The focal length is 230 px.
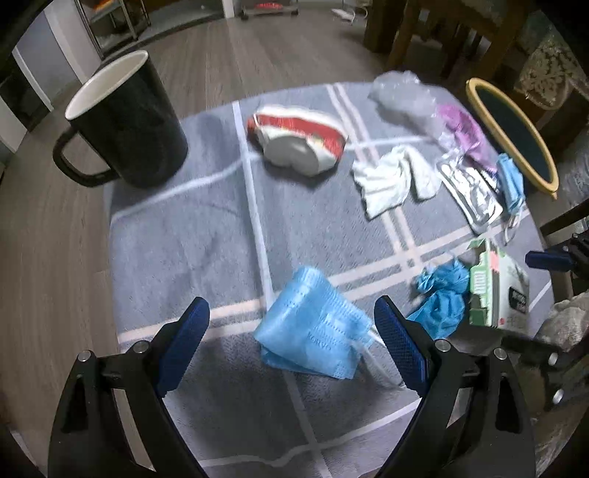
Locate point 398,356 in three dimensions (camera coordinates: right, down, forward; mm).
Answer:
(44, 49, 78)

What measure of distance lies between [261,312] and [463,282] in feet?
0.507

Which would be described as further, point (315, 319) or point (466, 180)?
point (466, 180)

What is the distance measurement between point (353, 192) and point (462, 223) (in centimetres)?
12.4

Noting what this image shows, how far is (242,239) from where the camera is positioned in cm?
17.5

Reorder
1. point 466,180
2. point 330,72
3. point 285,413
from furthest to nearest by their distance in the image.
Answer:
point 330,72
point 466,180
point 285,413

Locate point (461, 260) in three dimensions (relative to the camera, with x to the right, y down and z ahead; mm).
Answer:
(163, 20, 172)

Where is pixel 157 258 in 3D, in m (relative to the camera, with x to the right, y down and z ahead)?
(-0.114, 0.015, 0.168)

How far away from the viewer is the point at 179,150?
18.7cm

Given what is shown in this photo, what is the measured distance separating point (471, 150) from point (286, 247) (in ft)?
0.770

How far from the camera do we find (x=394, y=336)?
8.4cm

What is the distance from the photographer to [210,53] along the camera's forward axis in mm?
668

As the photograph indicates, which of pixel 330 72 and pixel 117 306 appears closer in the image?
pixel 117 306

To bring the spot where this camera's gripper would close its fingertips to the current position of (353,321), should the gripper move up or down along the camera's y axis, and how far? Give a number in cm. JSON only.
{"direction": "down", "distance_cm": 2.1}

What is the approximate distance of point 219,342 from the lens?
0.484 ft

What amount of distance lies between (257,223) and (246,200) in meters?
0.023

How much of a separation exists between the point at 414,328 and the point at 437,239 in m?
0.138

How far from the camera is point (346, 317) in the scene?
143mm

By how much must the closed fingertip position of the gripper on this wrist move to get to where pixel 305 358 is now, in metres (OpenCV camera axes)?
(0.008, 0.035, -0.010)

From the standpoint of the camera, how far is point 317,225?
0.181 m

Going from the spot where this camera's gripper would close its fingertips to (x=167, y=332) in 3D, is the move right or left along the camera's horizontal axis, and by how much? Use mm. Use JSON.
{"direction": "left", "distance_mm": 50}

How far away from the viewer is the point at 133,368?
2.10 inches

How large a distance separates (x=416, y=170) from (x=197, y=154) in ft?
0.703

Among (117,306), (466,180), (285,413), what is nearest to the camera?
(285,413)

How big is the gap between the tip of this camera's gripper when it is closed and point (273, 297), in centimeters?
3.2

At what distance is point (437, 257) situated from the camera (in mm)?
174
